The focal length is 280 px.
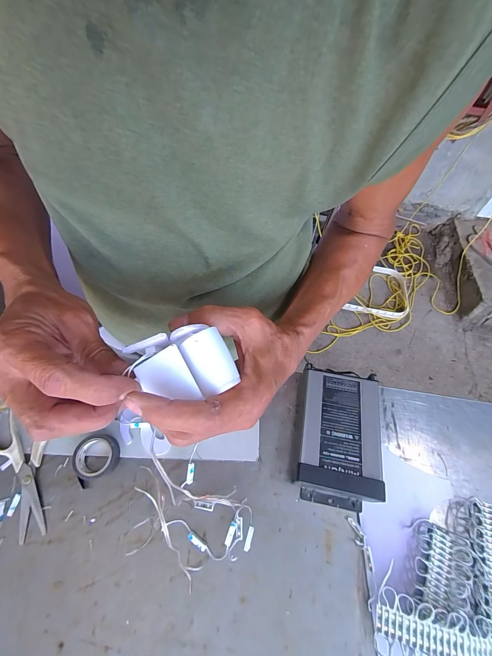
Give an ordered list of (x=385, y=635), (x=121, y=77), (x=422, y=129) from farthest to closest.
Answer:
(x=385, y=635) > (x=422, y=129) > (x=121, y=77)

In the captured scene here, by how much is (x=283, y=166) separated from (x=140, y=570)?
1.528 ft

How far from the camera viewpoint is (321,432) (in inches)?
15.58

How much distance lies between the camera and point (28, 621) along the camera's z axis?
32.1 centimetres

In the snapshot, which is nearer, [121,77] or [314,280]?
[121,77]

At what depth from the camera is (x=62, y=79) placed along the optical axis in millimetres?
153

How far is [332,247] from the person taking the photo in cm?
33.9

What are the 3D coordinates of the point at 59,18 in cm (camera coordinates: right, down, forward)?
(-8.8, -14.6, 13.2)

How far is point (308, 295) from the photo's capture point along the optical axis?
0.297m

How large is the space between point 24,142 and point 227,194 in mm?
143

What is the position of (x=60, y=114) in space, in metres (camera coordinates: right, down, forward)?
(-0.112, -0.129, 0.169)

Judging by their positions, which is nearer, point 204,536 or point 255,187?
point 255,187

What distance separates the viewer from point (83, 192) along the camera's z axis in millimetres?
233

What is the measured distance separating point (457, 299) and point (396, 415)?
4.565ft

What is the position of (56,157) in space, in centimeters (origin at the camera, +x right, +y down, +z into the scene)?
(-13.4, -12.1, 19.8)

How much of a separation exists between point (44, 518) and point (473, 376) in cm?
167.1

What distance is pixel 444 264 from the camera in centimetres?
159.5

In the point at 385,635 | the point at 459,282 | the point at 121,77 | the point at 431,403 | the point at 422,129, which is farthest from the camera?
the point at 459,282

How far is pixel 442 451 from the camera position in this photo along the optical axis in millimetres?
433

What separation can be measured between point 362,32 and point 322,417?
0.388 meters

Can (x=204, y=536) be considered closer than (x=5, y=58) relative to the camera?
No

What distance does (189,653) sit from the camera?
0.312 m

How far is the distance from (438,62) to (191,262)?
210 millimetres
